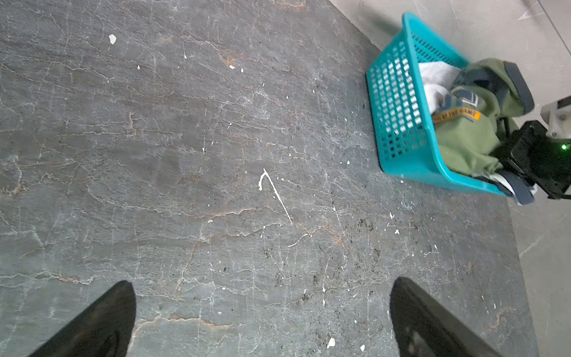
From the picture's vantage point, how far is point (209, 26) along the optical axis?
0.996ft

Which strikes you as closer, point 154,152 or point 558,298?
point 154,152

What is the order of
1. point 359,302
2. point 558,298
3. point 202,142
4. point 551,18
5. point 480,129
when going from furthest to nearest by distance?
point 558,298 > point 551,18 > point 480,129 > point 359,302 > point 202,142

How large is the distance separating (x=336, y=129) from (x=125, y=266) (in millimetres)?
319

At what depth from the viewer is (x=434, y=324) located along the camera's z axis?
0.267 feet

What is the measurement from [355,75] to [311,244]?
308 millimetres

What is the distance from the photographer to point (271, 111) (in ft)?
1.101

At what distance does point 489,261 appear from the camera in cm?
61.5

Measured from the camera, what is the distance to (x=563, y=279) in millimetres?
696

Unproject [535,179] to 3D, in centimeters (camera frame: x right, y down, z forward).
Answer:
(37.5, -0.3, 43.2)

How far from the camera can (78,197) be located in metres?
0.196

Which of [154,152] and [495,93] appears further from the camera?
[495,93]

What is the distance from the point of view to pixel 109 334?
0.267ft

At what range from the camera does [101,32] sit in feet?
0.743

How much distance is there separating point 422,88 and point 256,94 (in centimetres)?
24.6

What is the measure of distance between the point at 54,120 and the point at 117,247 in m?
0.109

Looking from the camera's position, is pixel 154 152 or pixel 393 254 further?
pixel 393 254

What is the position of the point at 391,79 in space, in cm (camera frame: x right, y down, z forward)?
(17.5, -15.6, 44.1)

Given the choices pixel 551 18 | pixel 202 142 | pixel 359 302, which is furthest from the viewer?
pixel 551 18

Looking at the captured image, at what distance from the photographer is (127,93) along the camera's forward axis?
23.1cm

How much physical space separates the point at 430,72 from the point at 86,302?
22.29 inches

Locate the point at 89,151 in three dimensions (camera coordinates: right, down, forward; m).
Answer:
(-0.165, -0.021, 0.205)

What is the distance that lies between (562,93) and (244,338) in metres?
0.842
